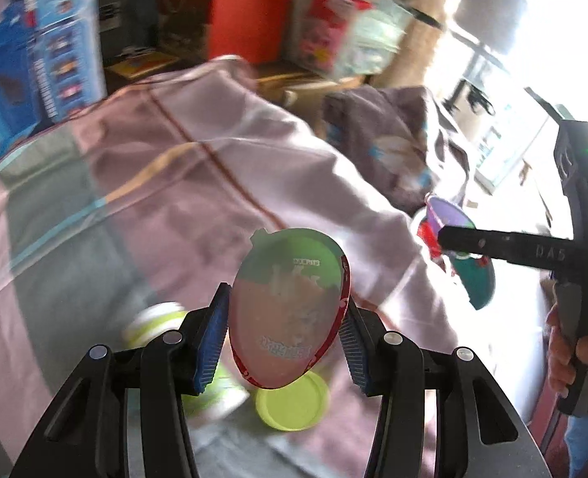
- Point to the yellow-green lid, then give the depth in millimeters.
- (292, 402), 175 mm
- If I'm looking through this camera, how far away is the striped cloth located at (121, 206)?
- About 243 mm
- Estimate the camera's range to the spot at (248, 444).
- About 155 mm
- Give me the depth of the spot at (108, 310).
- About 183 mm
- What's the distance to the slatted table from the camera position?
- Not found
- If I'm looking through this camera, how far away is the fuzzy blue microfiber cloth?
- Not in view
